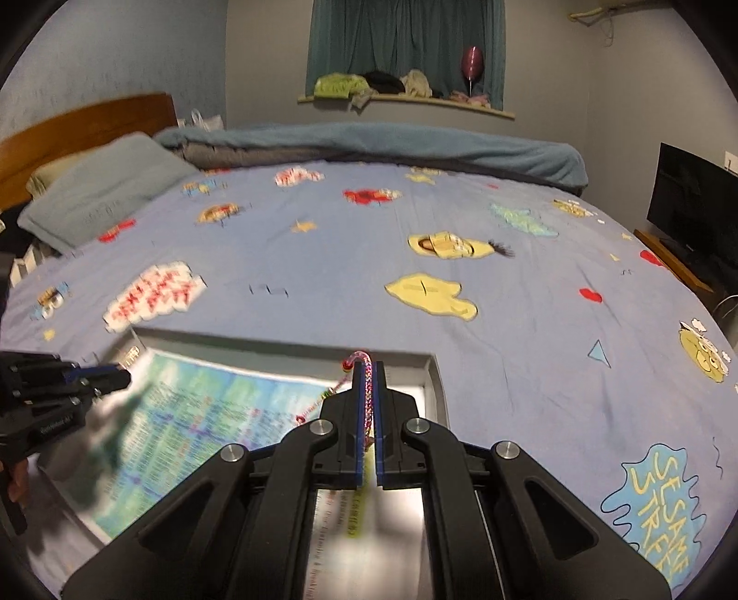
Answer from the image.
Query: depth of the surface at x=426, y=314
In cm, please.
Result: about 27.6 centimeters
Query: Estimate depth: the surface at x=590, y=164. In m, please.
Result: about 1.502 meters
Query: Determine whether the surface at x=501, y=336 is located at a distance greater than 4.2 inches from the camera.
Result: yes
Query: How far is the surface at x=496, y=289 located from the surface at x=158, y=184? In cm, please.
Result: about 105.7 centimeters
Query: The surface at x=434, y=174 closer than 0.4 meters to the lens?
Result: no
